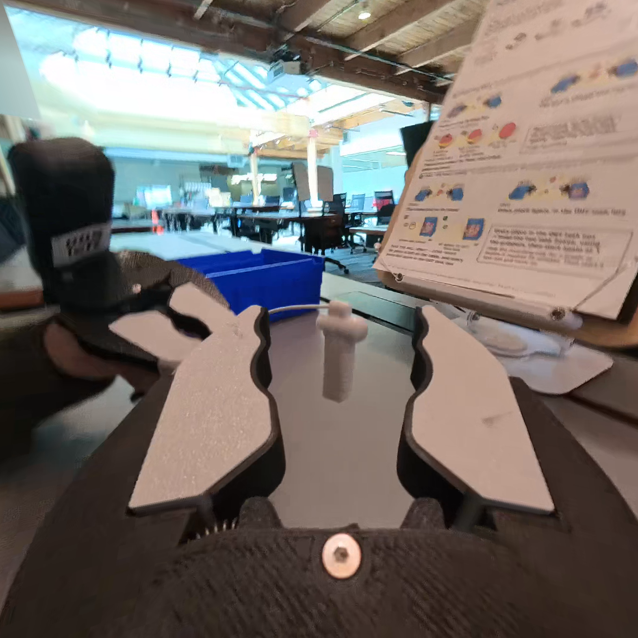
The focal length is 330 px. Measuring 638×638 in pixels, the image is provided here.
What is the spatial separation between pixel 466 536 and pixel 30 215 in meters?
0.251

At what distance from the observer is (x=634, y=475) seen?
23.5 cm

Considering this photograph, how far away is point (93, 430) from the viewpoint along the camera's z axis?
1.048 feet

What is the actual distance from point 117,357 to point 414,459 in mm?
194

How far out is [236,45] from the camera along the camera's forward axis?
4873 millimetres

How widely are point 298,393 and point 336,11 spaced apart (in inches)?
246.52

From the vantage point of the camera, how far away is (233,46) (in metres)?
4.861

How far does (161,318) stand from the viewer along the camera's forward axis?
0.222m

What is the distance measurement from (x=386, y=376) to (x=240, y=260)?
46.1 centimetres

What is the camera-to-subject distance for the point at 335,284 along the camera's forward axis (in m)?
0.850

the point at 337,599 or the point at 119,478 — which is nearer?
the point at 337,599

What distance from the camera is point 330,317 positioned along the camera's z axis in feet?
0.463

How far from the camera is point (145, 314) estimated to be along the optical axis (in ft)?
0.729

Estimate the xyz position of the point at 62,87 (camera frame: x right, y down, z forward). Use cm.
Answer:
(-368.4, -332.6, 513.0)

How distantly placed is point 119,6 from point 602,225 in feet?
19.035

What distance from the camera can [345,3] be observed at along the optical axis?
462.5cm

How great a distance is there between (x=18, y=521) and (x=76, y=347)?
0.390ft

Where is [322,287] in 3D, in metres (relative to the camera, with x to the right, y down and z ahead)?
(0.011, -0.073, 0.812)

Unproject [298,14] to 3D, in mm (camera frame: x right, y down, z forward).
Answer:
(-247, -4091, 4582)
